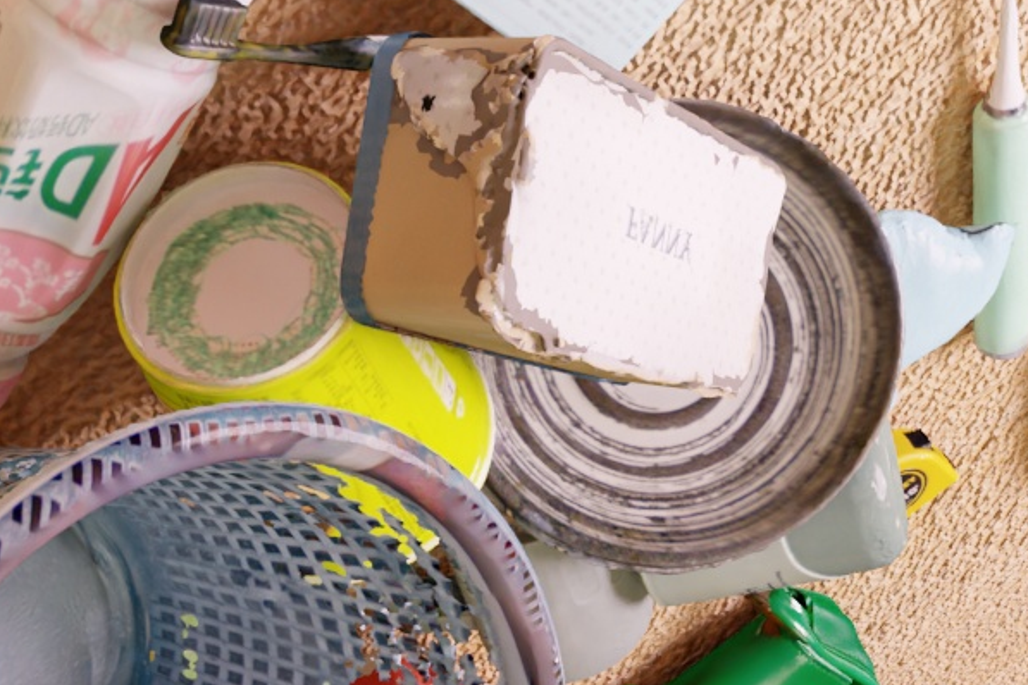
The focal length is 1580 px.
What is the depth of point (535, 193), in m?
0.469
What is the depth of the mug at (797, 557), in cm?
67.8
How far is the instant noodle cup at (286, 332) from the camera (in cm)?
51.9
